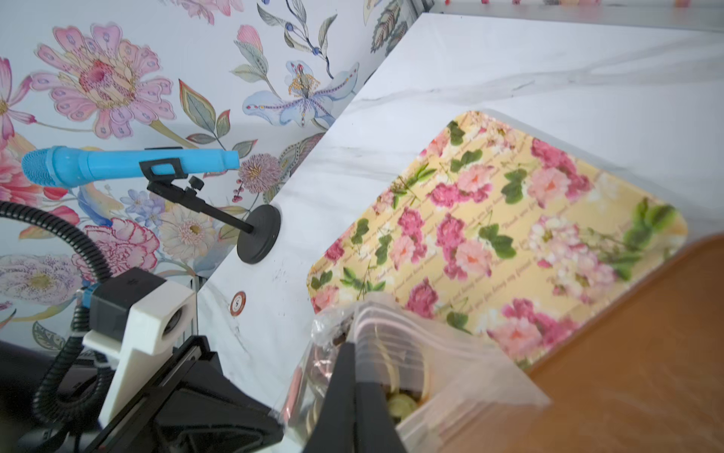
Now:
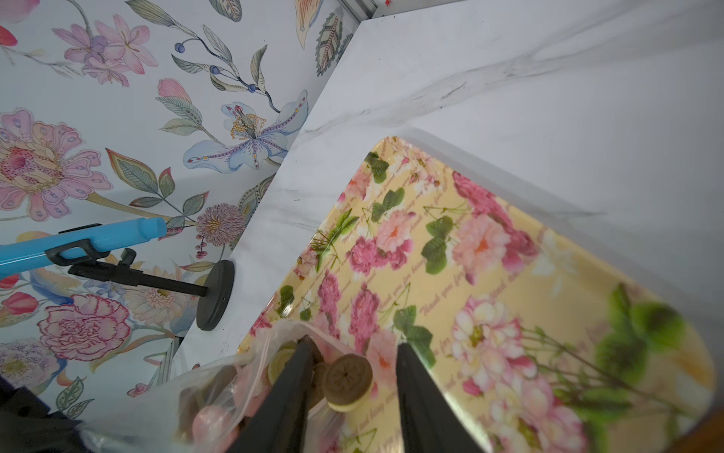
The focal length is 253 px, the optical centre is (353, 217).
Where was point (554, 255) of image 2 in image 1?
[603, 188]
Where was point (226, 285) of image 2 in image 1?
[275, 224]
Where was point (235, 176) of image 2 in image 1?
[283, 130]
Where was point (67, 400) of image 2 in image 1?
hidden
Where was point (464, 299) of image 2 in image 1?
[537, 217]
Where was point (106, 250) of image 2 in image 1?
[188, 173]
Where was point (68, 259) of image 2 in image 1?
[156, 175]
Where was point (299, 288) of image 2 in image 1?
[374, 221]
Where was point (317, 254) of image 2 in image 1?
[393, 195]
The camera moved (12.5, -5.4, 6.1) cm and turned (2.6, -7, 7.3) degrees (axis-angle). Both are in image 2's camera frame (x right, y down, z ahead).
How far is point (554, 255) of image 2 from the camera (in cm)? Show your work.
In image 1: (603, 188)
Lens distortion: small
Without the rotation = (603, 188) rotated by (-2.6, 7, -7.3) degrees = (664, 158)
Disparity in x = 664 - 554 = 110 px
Pixels from centre = 664 - 353 = 311 px
Depth = (focal length * move right - pixels from centre * move ahead) / disparity = (253 * 12.5 - 311 * 6.1) / 110 = (3162.5 - 1897.1) / 110 = 1265.4 / 110 = 11.5 cm
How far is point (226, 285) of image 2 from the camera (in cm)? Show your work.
In image 1: (275, 224)
Lens distortion: small
Without the rotation = (275, 224) rotated by (-2.6, 7, -7.3) degrees = (310, 243)
Disparity in x = 310 - 226 = 84 px
Pixels from centre = 310 - 353 = -43 px
Depth = (focal length * move right - pixels from centre * move ahead) / disparity = (253 * 12.5 - (-43) * 6.1) / 84 = (3162.5 - (-262.3)) / 84 = 3424.8 / 84 = 40.8 cm
